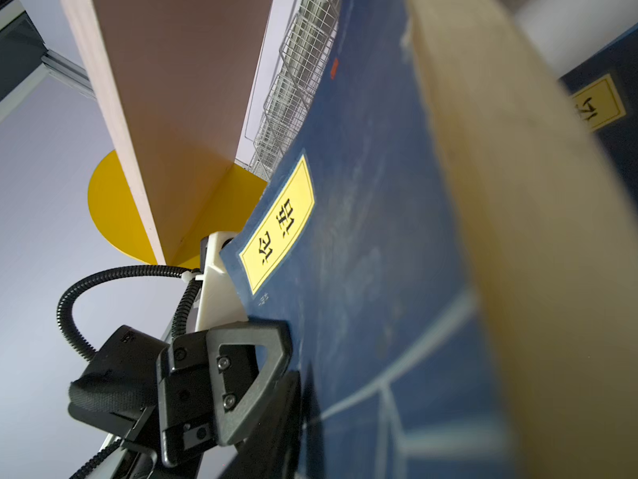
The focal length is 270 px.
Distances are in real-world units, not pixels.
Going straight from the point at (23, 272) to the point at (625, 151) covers 0.982 m.
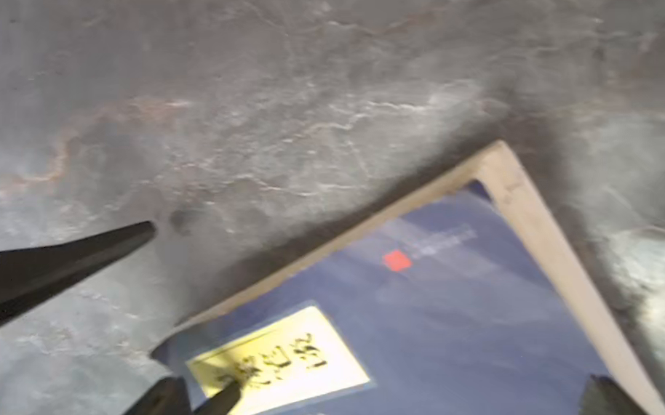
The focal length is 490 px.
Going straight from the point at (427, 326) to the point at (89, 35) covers 0.175 m.
